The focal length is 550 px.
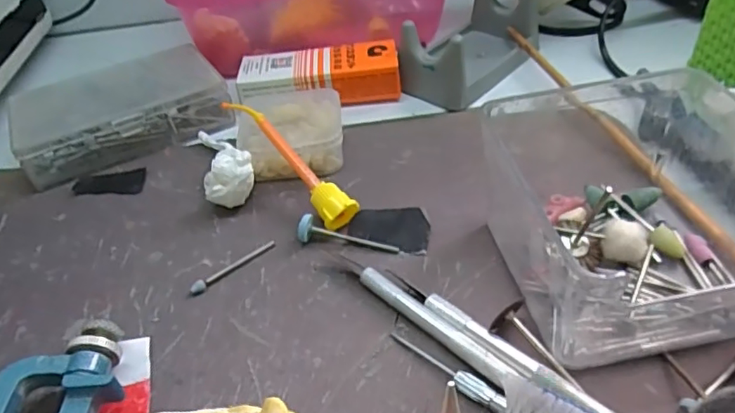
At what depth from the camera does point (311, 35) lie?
14.99 inches

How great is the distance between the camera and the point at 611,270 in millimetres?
224

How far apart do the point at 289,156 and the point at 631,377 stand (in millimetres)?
174

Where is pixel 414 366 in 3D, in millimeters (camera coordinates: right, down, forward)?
(18, 60, 206)

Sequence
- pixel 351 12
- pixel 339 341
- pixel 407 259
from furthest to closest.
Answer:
pixel 351 12 > pixel 407 259 > pixel 339 341

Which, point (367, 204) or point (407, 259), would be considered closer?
point (407, 259)

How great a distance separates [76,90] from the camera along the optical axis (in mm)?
338

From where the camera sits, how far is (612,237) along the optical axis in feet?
0.731

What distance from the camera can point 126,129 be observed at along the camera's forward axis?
30.0cm

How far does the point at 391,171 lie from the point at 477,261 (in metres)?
0.074

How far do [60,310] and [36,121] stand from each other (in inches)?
4.90

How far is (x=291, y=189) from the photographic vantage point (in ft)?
0.945

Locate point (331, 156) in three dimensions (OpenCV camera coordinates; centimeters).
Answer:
(-1.9, -2.7, 29.3)

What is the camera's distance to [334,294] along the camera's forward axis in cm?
23.5

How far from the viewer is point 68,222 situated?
280 mm

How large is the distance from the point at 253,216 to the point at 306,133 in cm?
5.6

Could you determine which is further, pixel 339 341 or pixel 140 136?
pixel 140 136

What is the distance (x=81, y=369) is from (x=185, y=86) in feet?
0.593

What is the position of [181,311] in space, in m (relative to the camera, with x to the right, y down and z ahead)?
(-0.079, 0.045, 0.234)

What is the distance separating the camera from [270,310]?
0.231 metres

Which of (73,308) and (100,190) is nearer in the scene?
(73,308)

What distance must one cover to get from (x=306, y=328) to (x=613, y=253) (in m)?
0.128

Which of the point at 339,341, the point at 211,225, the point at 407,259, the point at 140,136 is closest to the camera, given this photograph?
the point at 339,341
